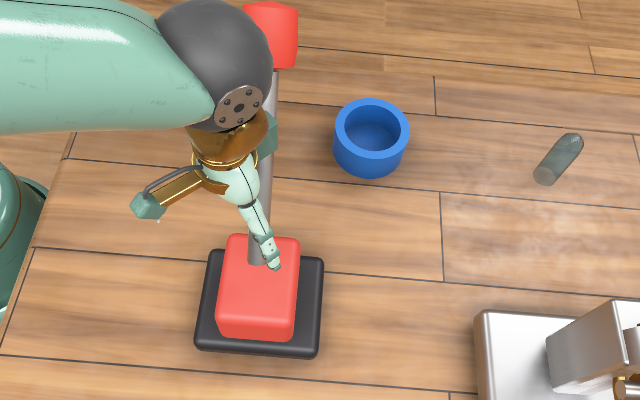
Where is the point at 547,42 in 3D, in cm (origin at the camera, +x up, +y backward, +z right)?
(57.9, -195.2, 83.6)

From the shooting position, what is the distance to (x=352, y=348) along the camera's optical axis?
2.012ft

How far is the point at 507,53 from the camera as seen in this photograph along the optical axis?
1.912 metres

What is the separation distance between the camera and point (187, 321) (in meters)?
0.617

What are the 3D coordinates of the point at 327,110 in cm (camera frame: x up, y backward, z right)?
(13.1, -77.8, 1.1)

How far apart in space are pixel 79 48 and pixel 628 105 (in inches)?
33.15

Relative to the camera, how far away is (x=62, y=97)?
0.669 ft

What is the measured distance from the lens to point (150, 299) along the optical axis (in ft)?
2.056

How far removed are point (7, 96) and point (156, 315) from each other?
0.468 m

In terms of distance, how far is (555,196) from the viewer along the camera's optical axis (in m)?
0.730

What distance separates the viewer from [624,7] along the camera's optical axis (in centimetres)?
207.1

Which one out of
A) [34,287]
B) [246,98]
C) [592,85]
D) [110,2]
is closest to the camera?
[110,2]

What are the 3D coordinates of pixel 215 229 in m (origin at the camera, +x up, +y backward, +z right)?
(-0.038, -0.675, -0.133)

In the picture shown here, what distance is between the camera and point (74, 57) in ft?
0.662

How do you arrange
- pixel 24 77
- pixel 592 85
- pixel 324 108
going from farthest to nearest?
pixel 592 85 > pixel 324 108 > pixel 24 77

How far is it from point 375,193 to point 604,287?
31.1 centimetres

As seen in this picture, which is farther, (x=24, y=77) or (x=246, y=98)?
(x=246, y=98)

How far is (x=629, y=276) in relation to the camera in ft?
2.227

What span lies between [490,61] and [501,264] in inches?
54.84

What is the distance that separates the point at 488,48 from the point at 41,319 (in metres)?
1.746

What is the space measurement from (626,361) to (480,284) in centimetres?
22.6

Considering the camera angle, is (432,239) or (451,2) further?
(451,2)

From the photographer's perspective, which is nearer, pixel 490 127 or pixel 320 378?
pixel 320 378
